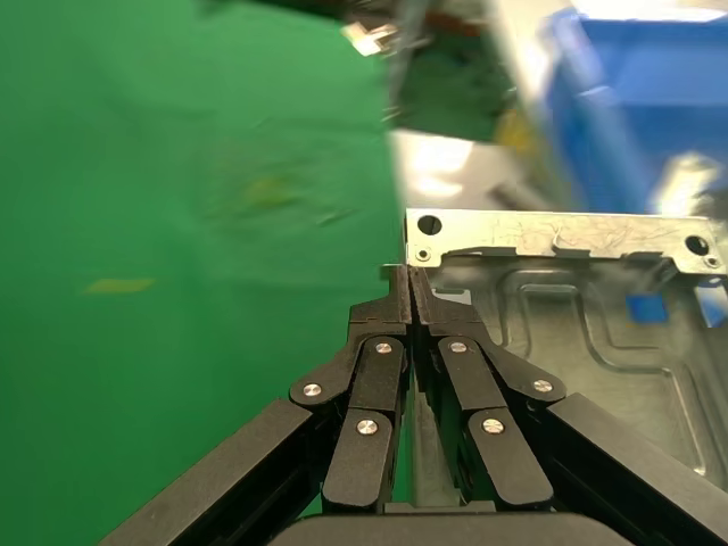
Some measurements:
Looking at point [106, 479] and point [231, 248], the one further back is point [231, 248].
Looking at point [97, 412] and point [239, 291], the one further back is point [239, 291].
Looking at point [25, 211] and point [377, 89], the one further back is point [377, 89].
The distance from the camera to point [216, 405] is 43.1 cm.
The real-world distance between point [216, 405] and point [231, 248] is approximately 16.3 cm.
